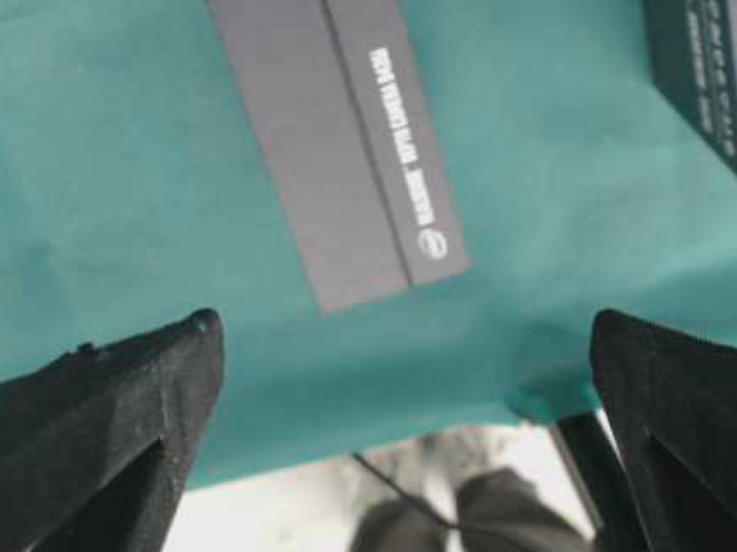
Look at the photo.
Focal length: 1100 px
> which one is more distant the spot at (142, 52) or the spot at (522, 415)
the spot at (522, 415)
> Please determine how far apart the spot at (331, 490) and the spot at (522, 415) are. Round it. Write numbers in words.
ninety-seven centimetres
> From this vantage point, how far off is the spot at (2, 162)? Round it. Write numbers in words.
forty-one centimetres
